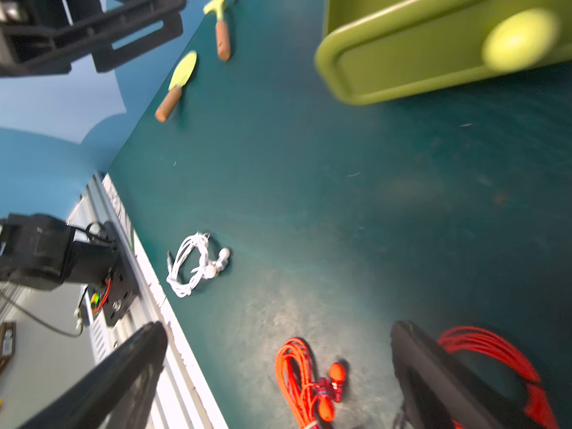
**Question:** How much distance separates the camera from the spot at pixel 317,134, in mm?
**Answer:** 291

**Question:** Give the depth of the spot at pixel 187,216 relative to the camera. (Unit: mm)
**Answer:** 360

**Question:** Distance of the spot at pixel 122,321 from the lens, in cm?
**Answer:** 36

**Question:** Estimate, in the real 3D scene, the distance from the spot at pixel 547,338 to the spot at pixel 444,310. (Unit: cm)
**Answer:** 5

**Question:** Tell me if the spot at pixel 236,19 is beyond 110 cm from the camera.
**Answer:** No

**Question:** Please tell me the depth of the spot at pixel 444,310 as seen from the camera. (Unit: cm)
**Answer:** 19

